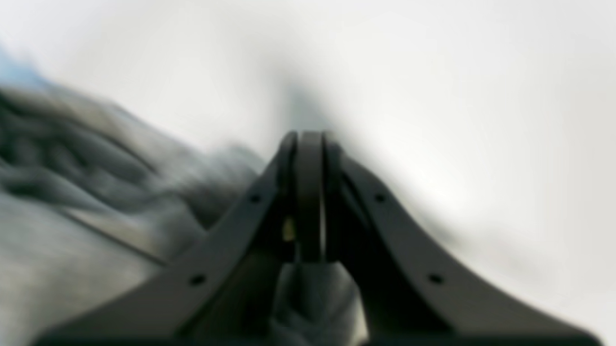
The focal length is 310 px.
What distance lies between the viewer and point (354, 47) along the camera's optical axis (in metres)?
0.143

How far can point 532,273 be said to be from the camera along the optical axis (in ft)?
0.428

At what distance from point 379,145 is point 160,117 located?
0.110 metres

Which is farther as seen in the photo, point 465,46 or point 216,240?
point 465,46

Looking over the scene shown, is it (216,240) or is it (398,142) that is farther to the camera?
(398,142)

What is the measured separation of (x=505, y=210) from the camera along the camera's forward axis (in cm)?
13.2

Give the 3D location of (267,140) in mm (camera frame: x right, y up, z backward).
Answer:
(-19, 16, -150)

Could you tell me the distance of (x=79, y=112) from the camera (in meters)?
0.156

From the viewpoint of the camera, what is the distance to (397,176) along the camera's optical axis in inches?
5.52

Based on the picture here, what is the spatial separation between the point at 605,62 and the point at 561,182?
53mm

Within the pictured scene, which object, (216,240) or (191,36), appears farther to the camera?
(191,36)

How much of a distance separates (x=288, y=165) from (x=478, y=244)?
9.6cm

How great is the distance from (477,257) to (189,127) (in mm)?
148

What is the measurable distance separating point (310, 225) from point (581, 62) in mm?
135

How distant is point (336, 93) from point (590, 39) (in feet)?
0.360

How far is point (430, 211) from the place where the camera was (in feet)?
0.452

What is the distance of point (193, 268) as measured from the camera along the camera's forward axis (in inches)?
2.46

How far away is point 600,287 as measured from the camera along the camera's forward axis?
0.126m

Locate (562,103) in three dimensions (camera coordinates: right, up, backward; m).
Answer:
(0.109, 0.030, -0.127)

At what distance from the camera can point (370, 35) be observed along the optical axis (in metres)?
0.142

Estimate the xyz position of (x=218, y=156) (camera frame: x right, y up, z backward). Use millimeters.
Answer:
(-44, 8, -152)
